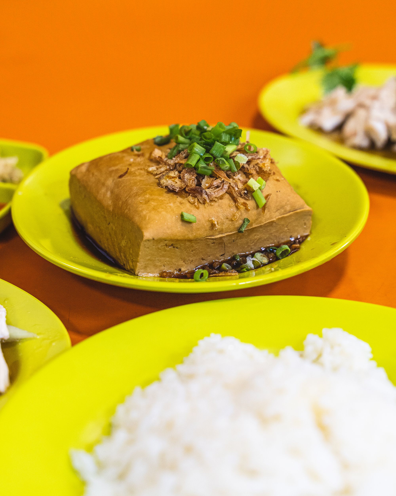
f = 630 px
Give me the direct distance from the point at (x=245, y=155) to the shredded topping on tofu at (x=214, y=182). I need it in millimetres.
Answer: roughly 25 mm
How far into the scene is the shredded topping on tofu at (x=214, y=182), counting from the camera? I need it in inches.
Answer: roughly 12.0 in
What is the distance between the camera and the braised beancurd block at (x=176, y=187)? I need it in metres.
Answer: roughly 0.303 m
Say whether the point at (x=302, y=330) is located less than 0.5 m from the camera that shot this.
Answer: yes
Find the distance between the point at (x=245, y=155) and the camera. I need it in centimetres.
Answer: roughly 31.9 cm
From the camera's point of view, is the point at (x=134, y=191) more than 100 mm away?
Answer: yes
